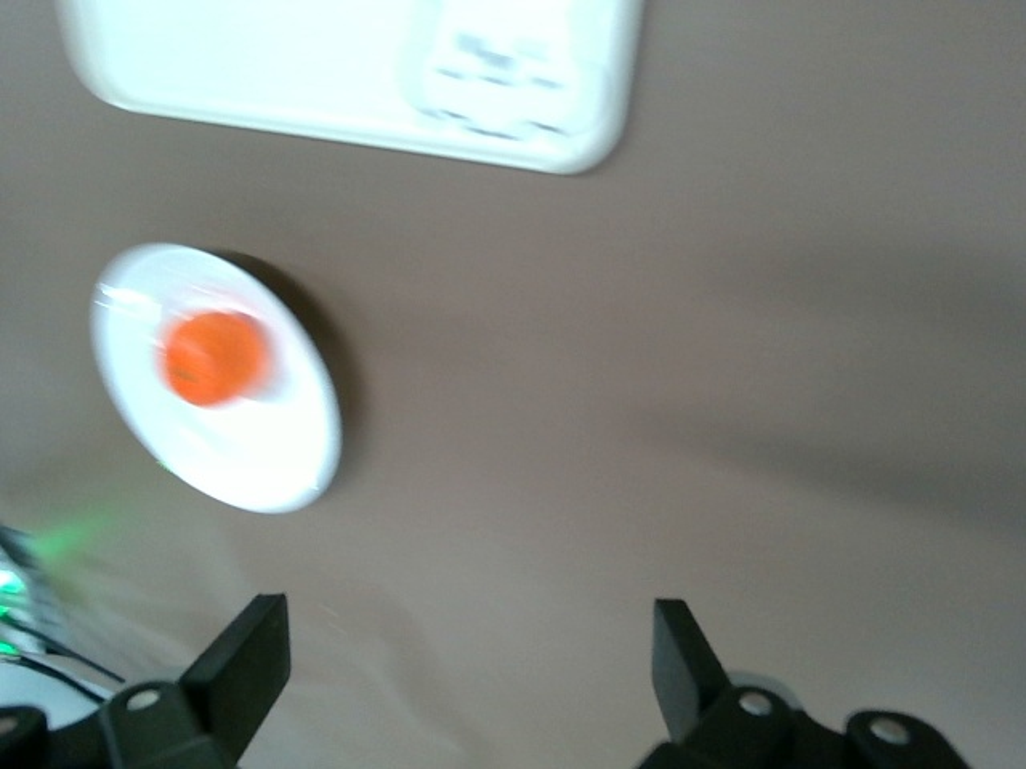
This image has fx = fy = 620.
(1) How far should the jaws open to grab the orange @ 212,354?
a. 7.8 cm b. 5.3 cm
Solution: a.
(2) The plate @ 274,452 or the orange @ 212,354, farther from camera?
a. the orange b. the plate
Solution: b.
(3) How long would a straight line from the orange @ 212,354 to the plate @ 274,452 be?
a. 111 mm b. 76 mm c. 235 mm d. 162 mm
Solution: a.
